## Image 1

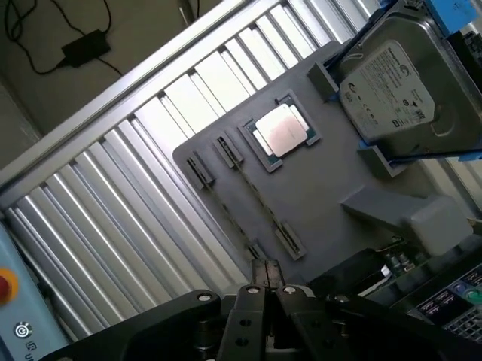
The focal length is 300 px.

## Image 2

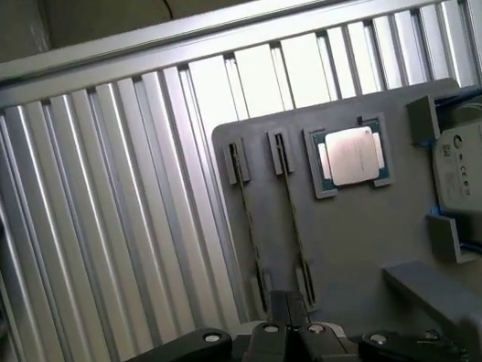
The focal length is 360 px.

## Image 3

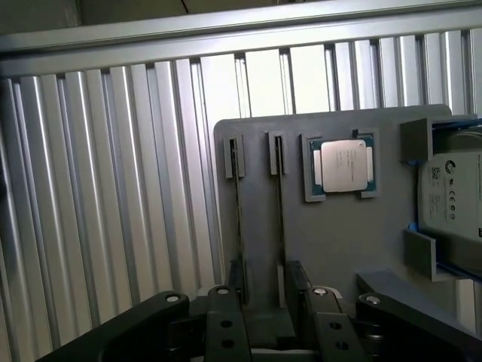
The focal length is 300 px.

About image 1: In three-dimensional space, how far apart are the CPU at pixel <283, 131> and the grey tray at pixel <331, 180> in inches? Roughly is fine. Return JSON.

{"answer_in": 3}

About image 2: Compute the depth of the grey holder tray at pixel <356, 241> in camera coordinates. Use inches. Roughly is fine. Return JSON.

{"answer_in": 12}

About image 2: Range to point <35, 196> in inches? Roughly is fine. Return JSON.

{"answer_in": 13}

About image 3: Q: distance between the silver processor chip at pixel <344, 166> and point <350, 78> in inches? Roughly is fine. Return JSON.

{"answer_in": 3}

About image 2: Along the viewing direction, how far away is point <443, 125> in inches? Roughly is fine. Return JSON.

{"answer_in": 10}

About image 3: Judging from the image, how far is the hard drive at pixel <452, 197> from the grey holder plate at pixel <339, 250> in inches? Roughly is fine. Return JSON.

{"answer_in": 4}

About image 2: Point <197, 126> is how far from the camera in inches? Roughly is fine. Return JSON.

{"answer_in": 12}

